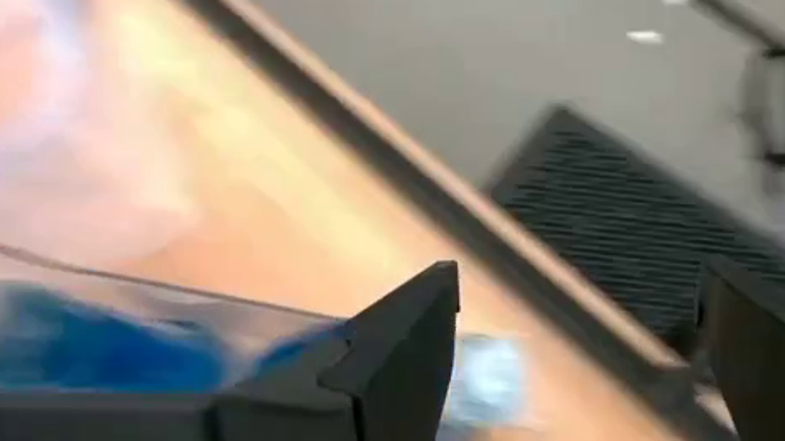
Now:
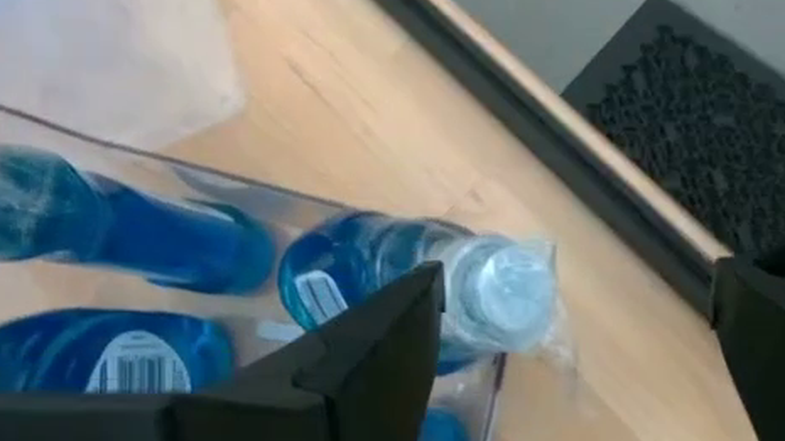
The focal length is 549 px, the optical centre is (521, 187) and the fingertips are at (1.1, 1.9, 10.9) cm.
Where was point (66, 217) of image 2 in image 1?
[57, 342]
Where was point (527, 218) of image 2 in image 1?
[475, 314]
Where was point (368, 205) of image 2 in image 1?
[324, 309]
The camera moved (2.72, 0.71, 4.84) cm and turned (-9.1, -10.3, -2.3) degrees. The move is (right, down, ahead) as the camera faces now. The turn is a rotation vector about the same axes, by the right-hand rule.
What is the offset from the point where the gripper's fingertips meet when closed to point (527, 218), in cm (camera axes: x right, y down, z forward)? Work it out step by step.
In image 1: (475, 314)
Lens distortion: small
With the camera's turn undone = (475, 314) rotated by (9.1, 10.3, 2.3) degrees = (571, 225)
Parallax in x = 571 − 527 = 44 px
Pixels from centre = 571 − 521 = 50 px
Depth = (focal length × move right − pixels from centre × move ahead) ÷ parallax = (549 × 2.72 − 50 × 4.84) ÷ 44 = (1493.28 − 242) ÷ 44 = 1251.28 ÷ 44 = 28.4 cm
Right of the camera = (x − centre x) × depth ÷ focal length = (527 − 521) × 28.4 ÷ 549 = 0.3 cm
Down from the camera = (y − centre y) × depth ÷ focal length = (218 − 187) × 28.4 ÷ 549 = 1.6 cm
From the fingertips = (right, down, depth) − fingertips = (0.3, 1.6, 28.4) − (1.1, 1.9, 10.9) = (-0.8, -0.3, 17.5) cm
Between the fingers? no
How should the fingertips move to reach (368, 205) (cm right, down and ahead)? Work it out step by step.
In image 1: (324, 309)
Lens distortion: small
With the camera's turn undone = (324, 309) rotated by (9.1, 10.3, 2.3) degrees = (430, 211)
Parallax in x = 430 − 368 = 62 px
Pixels from centre = 430 − 521 = -91 px
Depth = (focal length × move right − pixels from centre × move ahead) ÷ parallax = (549 × 2.72 − (-91) × 4.84) ÷ 62 = (1493.28 − (-440.44)) ÷ 62 = 1933.72 ÷ 62 = 31.2 cm
Right of the camera = (x − centre x) × depth ÷ focal length = (368 − 521) × 31.2 ÷ 549 = -8.7 cm
Down from the camera = (y − centre y) × depth ÷ focal length = (205 − 187) × 31.2 ÷ 549 = 1.0 cm
From the fingertips = (right, down, depth) − fingertips = (-8.7, 1.0, 31.2) − (1.1, 1.9, 10.9) = (-9.8, -0.9, 20.3) cm
Between the fingers? no
